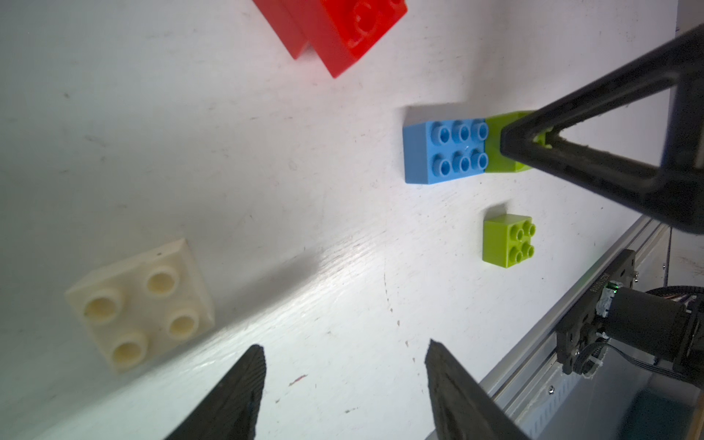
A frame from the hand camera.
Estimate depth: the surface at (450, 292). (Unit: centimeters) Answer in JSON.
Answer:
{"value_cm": 18.5}
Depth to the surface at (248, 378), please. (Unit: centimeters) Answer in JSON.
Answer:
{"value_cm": 8.0}
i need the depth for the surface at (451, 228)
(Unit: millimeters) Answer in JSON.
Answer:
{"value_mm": 175}
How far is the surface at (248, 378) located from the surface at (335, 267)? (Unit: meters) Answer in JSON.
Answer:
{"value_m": 0.065}
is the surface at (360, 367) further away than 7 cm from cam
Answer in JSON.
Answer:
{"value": true}
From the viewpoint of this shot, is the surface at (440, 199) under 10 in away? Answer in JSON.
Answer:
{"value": true}
